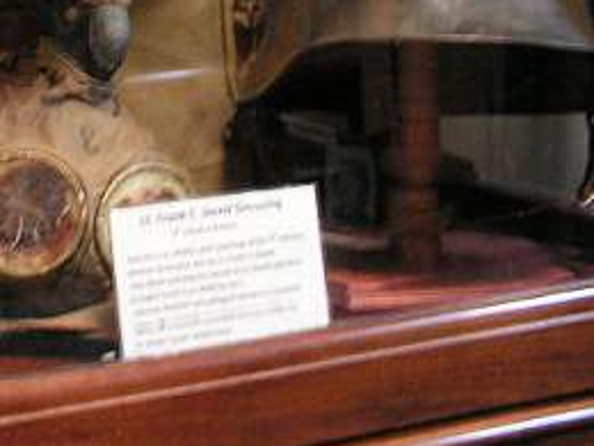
1. How far away does the leather gas mask face piece at (x=39, y=181) sit from the point where this was shot?
Approximately 1.25m.
2. Tell me how far into the scene the white information placard sits, measured from the camera.
Approximately 1.21m.
3. What's the spatial distance between the white information placard at (x=218, y=271) and the leather gas mask face piece at (x=39, y=181)?
Approximately 0.12m.
4. Along whichever side is longest, how long is the white information placard?
Approximately 0.12m.
